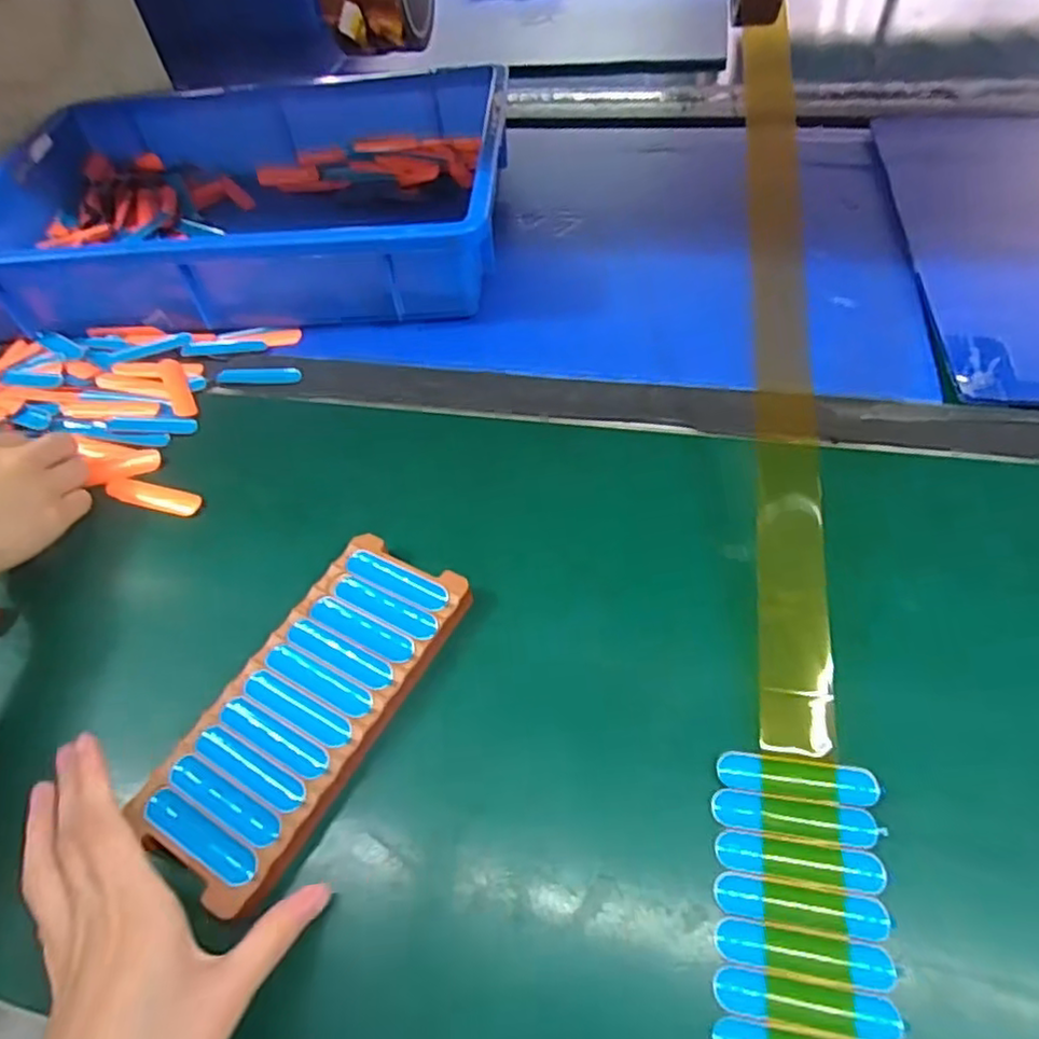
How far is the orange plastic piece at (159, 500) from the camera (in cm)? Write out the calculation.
Endpoints: (104, 485), (201, 509)
Physical size ≈ 6.3 cm
Size in the image = √((201 - 104)² + (509 - 485)²) = 100 px
Focal length ≈ 690 px
Distance from the camera = focal length · physical size / size in the image = 690 · 6.3 / 100 = 43.5 cm
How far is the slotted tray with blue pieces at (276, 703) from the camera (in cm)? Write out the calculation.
Endpoints: (463, 577), (201, 905)
Physical size ≈ 20.1 cm
Size in the image = √((463 - 201)² + (905 - 577)²) = 420 px
Distance from the camera = focal length · physical size / size in the image = 690 · 20.1 / 420 = 33.0 cm
